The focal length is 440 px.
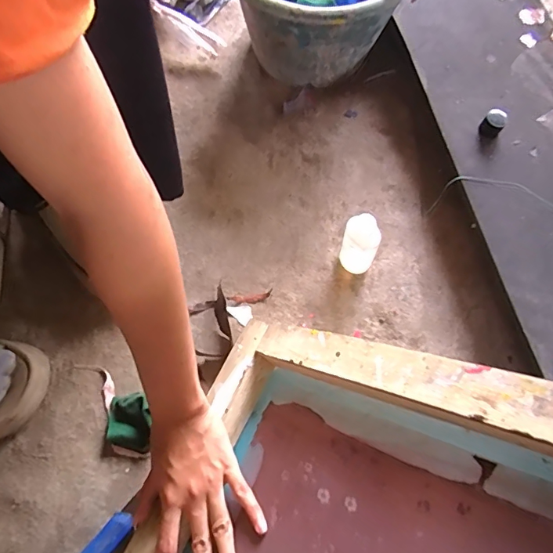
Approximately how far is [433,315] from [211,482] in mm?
296

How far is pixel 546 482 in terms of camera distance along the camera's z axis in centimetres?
27.2

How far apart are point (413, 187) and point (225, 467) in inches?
15.50

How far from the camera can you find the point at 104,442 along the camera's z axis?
1.506ft

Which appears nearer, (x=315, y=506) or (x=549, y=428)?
(x=549, y=428)

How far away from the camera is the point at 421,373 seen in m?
0.324

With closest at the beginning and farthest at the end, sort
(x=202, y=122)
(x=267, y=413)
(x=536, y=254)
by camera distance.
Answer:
(x=267, y=413), (x=536, y=254), (x=202, y=122)

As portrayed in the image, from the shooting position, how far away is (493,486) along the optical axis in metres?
0.288

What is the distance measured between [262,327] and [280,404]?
78 millimetres

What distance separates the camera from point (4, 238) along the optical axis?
1.734 feet

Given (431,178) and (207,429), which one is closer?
(207,429)

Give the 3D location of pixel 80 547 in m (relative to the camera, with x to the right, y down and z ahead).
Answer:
(-0.188, 0.260, 0.426)

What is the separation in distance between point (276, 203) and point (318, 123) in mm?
137

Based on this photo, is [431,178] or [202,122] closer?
[431,178]

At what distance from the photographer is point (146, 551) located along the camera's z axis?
0.387m

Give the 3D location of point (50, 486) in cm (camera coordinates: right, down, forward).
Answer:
(-22.6, 20.9, 44.4)

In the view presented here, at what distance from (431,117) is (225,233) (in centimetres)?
28.6

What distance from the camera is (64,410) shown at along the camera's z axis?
46.7cm

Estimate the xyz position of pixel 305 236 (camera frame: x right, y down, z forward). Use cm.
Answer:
(3.5, -4.9, 53.9)

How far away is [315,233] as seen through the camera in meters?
0.541

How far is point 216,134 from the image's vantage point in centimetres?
58.9

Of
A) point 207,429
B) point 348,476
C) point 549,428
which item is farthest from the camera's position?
point 207,429

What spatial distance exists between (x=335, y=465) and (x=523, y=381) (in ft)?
0.535
